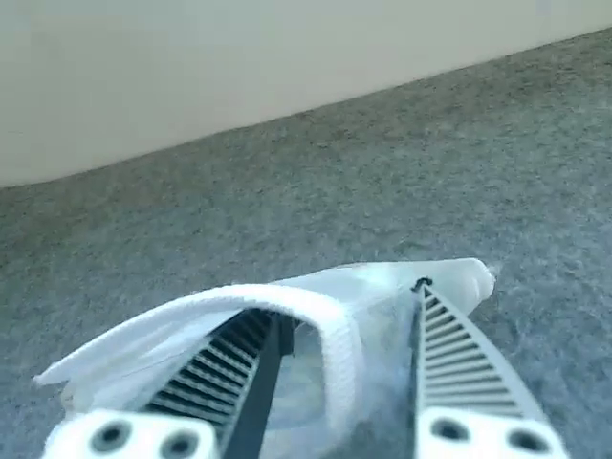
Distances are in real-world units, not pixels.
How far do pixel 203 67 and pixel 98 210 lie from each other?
0.602 feet

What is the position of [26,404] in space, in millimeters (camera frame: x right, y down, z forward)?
(-197, 126, 307)

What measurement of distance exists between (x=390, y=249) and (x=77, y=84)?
374mm

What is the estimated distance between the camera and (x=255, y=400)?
0.097 m

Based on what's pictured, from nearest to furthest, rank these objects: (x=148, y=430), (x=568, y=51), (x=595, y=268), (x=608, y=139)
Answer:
(x=148, y=430) < (x=595, y=268) < (x=608, y=139) < (x=568, y=51)

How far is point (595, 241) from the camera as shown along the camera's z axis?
0.917 ft

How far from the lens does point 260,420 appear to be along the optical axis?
101 mm

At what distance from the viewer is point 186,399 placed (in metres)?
0.086

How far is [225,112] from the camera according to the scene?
492 millimetres

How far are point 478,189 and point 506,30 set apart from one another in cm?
21.0

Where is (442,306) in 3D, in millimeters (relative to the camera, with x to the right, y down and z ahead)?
(36, 21, 113)

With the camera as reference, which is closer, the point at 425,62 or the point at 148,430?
the point at 148,430

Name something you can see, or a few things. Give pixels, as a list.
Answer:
- pouch (382, 288)

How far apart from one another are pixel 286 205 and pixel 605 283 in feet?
0.776

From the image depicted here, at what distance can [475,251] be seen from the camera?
0.298 m

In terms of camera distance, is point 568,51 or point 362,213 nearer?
point 362,213

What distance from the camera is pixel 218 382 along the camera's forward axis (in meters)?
0.092

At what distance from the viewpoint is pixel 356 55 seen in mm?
455
